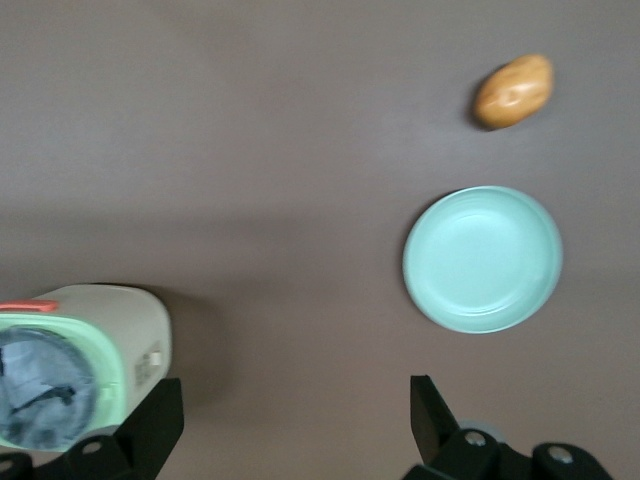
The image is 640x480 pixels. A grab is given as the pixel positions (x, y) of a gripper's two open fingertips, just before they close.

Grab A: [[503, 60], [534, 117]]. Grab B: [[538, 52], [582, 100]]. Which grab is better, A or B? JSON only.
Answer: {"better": "A", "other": "slips"}

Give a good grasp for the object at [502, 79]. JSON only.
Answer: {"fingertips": [[492, 65], [528, 124]]}

